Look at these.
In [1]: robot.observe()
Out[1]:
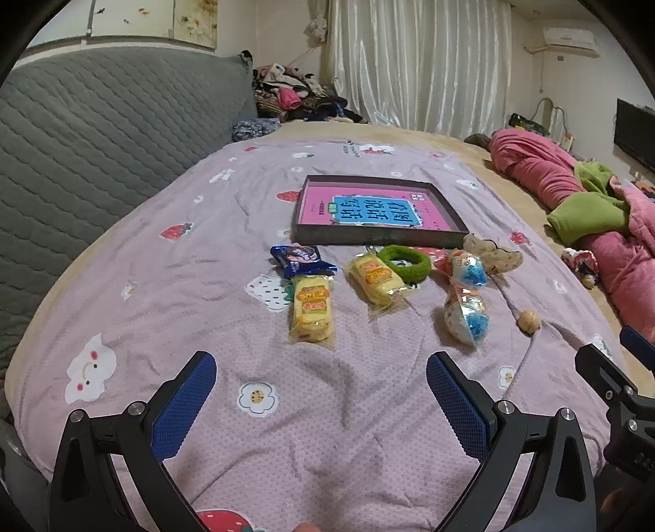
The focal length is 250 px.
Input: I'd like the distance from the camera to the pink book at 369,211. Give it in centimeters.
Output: 48.5cm.
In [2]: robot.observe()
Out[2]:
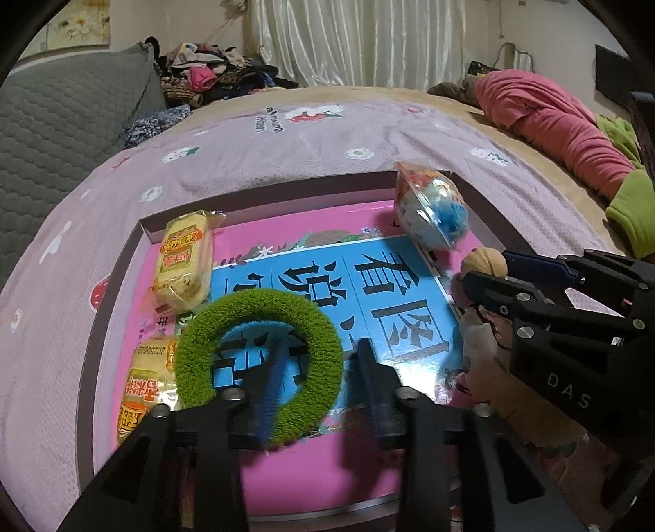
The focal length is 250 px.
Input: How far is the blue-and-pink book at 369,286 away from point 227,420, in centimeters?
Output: 11.9cm.
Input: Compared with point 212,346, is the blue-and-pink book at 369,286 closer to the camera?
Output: Nope.
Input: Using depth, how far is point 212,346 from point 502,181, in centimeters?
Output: 36.3cm.
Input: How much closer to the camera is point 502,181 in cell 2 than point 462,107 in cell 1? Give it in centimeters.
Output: 182.1cm.
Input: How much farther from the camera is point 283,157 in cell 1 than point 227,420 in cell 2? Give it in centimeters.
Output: 67.0cm.
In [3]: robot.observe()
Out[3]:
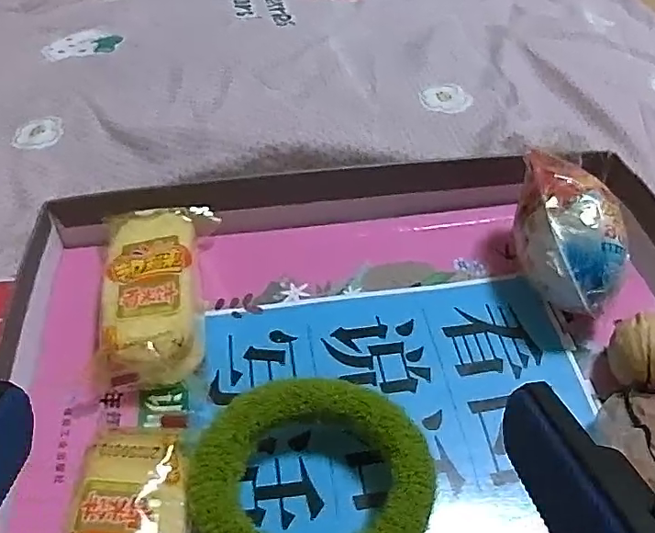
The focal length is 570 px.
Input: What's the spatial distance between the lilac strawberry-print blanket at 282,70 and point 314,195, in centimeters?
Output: 15.5cm.
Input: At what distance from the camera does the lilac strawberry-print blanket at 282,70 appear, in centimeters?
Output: 38.9cm.
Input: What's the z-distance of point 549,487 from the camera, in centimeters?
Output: 9.4cm.
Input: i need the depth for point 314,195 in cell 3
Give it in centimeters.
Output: 27.7cm.
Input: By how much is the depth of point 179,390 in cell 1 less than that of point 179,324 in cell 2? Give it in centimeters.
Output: 7.1cm.
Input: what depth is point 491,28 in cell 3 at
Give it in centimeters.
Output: 45.1cm.
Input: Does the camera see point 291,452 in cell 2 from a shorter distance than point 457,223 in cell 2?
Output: Yep.
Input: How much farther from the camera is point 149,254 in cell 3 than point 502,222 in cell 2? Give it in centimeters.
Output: 6.6cm.
